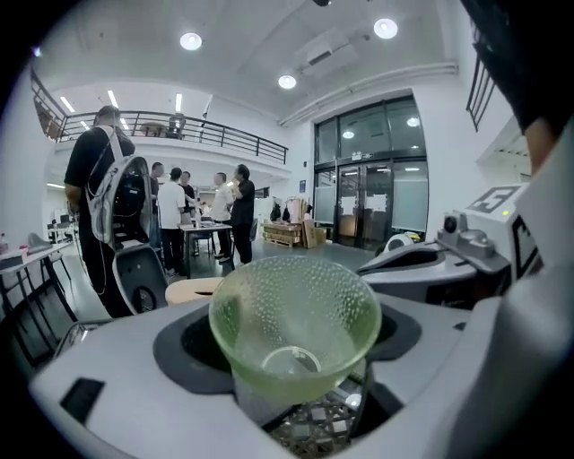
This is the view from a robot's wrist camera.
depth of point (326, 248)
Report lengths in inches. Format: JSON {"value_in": 144.0}
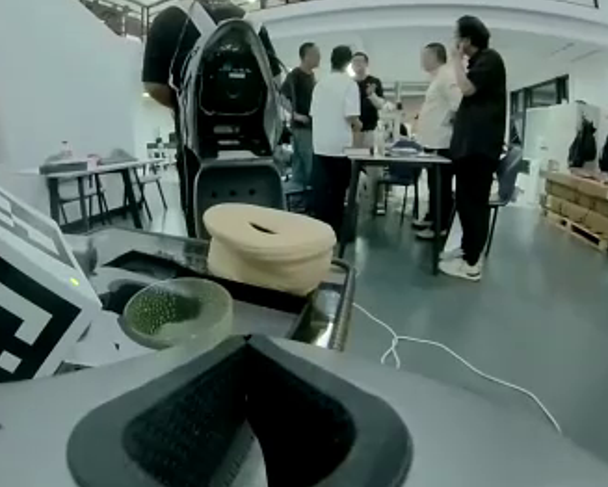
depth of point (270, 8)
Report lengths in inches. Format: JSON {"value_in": 124.8}
